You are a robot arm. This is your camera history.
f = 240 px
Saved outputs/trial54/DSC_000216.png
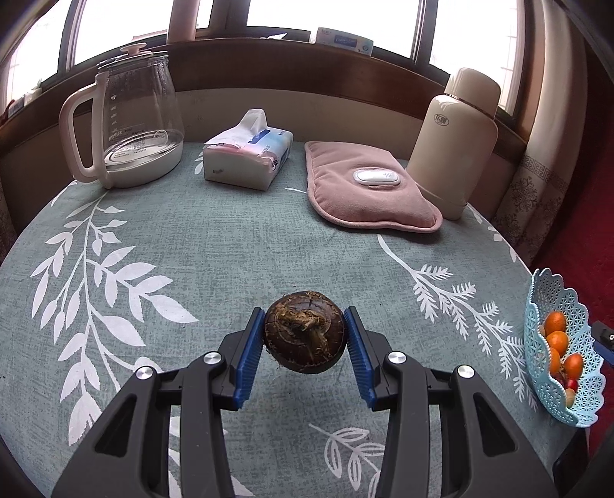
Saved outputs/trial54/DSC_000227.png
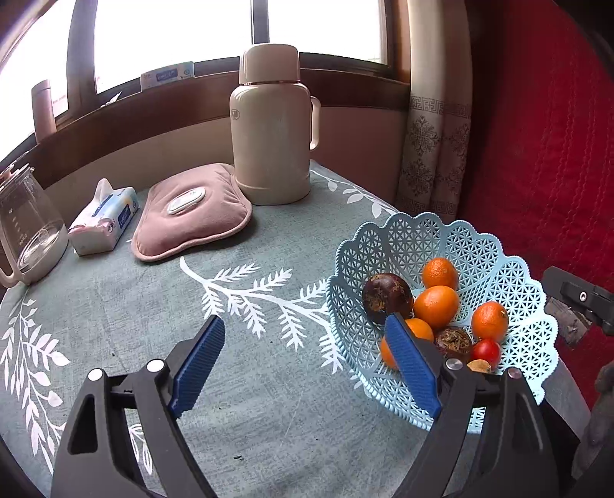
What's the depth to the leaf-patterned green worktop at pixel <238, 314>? Approx. 199 millimetres
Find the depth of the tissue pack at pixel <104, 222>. Approx. 252 millimetres
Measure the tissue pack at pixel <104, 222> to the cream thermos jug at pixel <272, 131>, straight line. Approx. 282 millimetres
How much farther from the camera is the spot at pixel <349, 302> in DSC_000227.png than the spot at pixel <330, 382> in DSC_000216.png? 45 millimetres
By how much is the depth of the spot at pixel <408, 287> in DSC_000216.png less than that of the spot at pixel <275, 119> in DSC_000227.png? 81 millimetres
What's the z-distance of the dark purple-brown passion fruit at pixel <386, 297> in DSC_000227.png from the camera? Approx. 161 millimetres
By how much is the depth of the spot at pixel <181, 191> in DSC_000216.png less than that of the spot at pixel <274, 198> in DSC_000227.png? 91 millimetres
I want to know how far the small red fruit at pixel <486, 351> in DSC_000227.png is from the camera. Approx. 134 millimetres
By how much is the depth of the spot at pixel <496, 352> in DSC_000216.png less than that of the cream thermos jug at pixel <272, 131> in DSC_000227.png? 135 millimetres
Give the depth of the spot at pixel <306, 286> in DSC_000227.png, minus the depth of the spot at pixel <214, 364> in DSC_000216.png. 154 millimetres
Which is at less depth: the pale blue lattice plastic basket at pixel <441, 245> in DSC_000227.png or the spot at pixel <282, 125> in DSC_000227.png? The pale blue lattice plastic basket at pixel <441, 245> in DSC_000227.png
